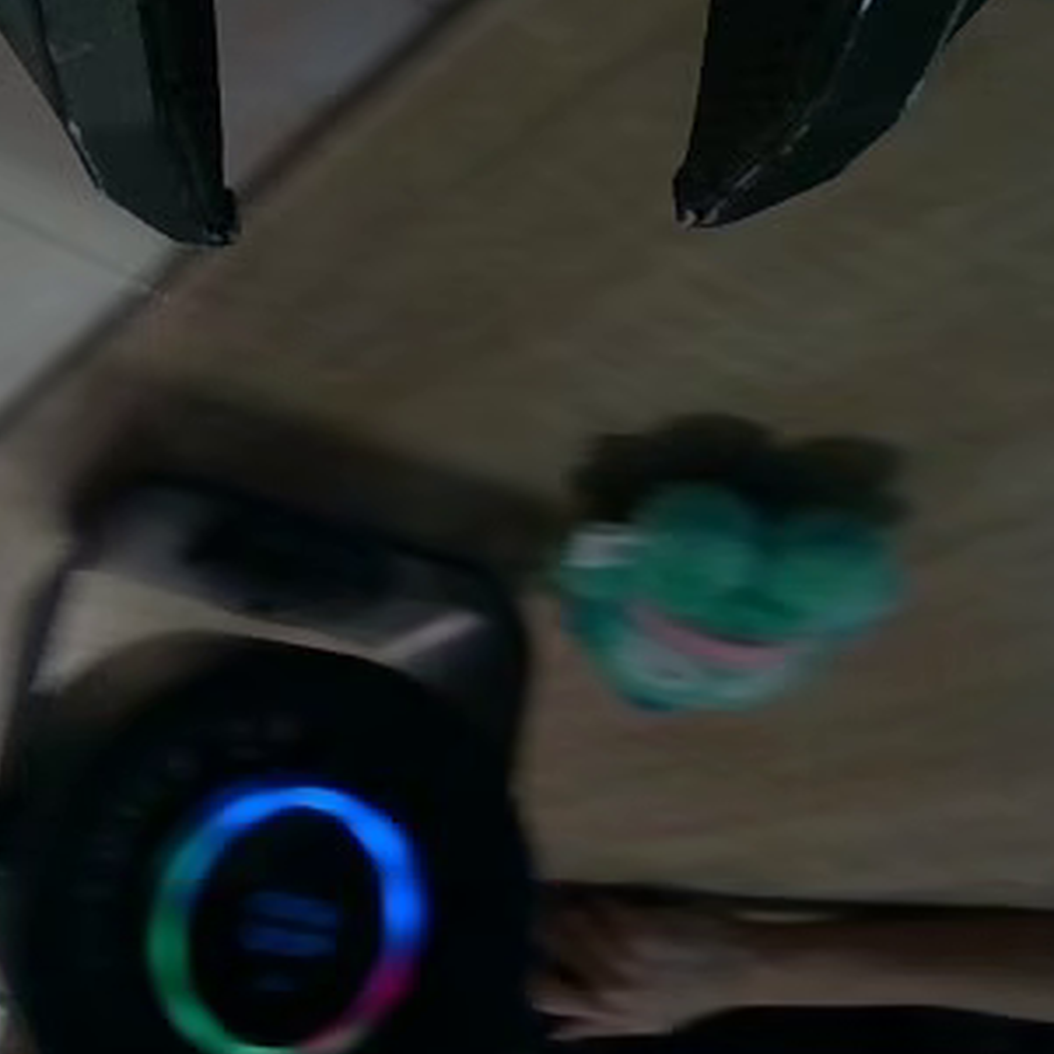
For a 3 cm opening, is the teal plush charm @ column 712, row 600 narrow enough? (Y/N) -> N.
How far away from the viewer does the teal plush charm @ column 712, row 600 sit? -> 30.5 cm.
